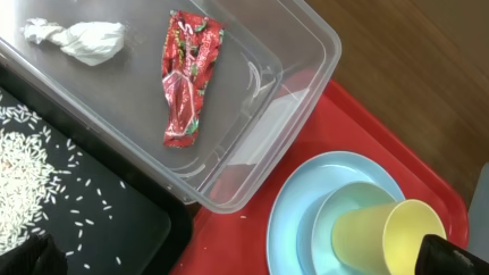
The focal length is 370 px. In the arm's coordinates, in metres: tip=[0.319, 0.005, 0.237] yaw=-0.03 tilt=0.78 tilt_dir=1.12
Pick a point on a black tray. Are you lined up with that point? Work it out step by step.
Black tray: pixel (145, 234)
Spot straight below the gripper: (132, 225)
Error right in the picture: about 0.012 m
Error up in the picture: about -0.008 m
Picture right, in the arm's axes = (cos(yaw), sin(yaw)) = (cos(-0.03), sin(-0.03)) = (1.000, -0.030)
Picture up, in the arm's axes = (-sin(yaw), cos(yaw)) = (0.030, 1.000)
Move = error right * picture right + error up * picture up = 0.012 * (1.000, -0.030) + (-0.008) * (0.030, 1.000) = (0.012, -0.008) m
Goal = tip + move = (0.319, 0.005) + (0.012, -0.008) = (0.331, -0.003) m
Distance to move = sqrt(0.012^2 + (-0.008)^2) = 0.014 m
Lined up (within 0.02 m)? 0.014 < 0.02, so yes
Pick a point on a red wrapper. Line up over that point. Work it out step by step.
Red wrapper: pixel (193, 41)
Spot straight below the gripper: (132, 225)
Error right in the picture: about 0.043 m
Error up in the picture: about 0.172 m
Picture right, in the arm's axes = (cos(yaw), sin(yaw)) = (cos(-0.03), sin(-0.03)) = (1.000, -0.030)
Picture up, in the arm's axes = (-sin(yaw), cos(yaw)) = (0.030, 1.000)
Move = error right * picture right + error up * picture up = 0.043 * (1.000, -0.030) + 0.172 * (0.030, 1.000) = (0.048, 0.171) m
Goal = tip + move = (0.319, 0.005) + (0.048, 0.171) = (0.367, 0.176) m
Distance to move = sqrt(0.048^2 + 0.171^2) = 0.178 m
Already lined up (within 0.02 m)? 0.178 >= 0.02, so no
